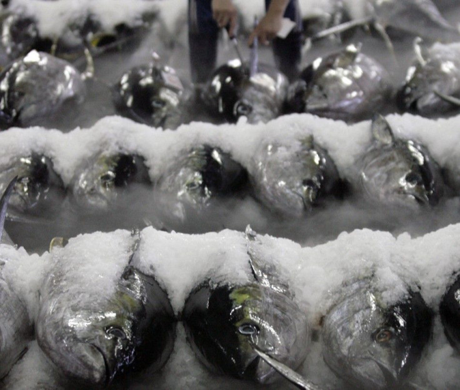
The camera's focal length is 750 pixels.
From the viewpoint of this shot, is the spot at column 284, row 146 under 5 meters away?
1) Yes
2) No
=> 1
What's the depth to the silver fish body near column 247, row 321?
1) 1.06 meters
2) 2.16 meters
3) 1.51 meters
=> 2
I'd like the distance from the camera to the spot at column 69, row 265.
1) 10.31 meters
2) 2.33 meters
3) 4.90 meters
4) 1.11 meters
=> 2
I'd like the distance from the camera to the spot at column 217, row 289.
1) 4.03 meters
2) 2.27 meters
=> 2
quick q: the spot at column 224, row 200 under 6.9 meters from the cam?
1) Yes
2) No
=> 1
